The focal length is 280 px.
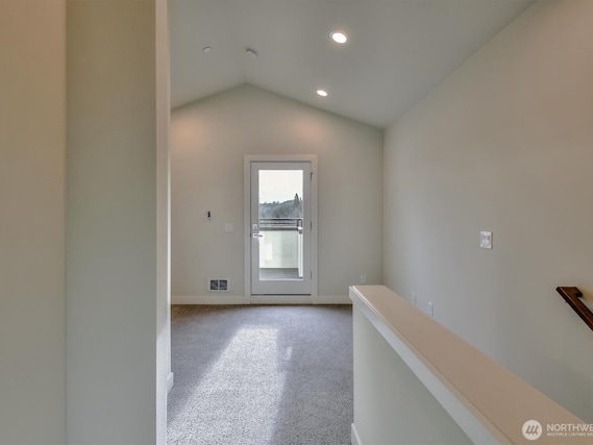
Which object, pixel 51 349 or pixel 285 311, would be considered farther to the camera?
pixel 285 311

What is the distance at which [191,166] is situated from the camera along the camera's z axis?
388 cm

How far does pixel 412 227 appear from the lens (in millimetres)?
3171

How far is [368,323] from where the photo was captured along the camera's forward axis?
4.19ft

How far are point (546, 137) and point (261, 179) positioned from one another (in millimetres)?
3020

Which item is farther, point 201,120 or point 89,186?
point 201,120

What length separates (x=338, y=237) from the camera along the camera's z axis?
4.00 metres

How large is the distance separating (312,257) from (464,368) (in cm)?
332

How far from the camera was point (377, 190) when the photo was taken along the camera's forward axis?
403cm

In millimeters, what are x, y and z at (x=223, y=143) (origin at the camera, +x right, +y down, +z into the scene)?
(-1032, -1112, 3900)

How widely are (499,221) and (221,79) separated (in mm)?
3396

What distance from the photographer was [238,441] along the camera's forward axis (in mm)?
1541

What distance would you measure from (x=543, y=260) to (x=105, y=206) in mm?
2093

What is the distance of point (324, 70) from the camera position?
2916mm

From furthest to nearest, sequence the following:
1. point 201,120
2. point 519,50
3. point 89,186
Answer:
point 201,120, point 519,50, point 89,186

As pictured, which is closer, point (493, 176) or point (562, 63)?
point (562, 63)

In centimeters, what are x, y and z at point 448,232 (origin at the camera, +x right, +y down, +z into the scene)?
(129, 9, 245)

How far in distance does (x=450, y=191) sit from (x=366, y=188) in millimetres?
1632

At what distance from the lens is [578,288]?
1.36 m

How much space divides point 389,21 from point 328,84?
121 centimetres

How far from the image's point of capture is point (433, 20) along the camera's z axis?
1911 mm

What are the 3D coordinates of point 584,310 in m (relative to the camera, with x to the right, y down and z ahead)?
(1.25, 0.38, 1.28)

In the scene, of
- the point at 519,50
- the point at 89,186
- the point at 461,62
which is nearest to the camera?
the point at 89,186
